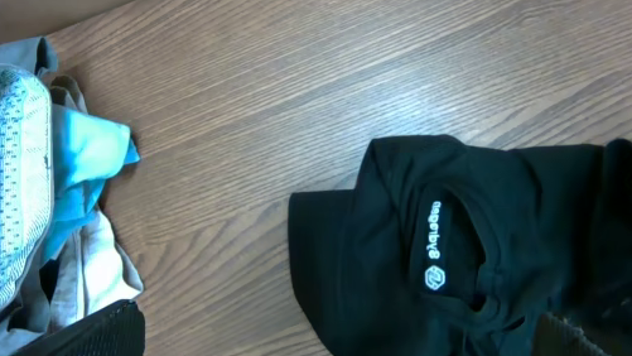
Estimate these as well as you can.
### For alignment with the light-blue cloth at pixel (93, 147), would you move the gripper left or right?
left

### How far apart are the jaw tips and the small white logo at pixel (435, 274)?
approx. 0.272m

### How much does the wrist need to advance for the fingertips to be even with the light-blue cloth at pixel (93, 147)?
approx. 0.269m

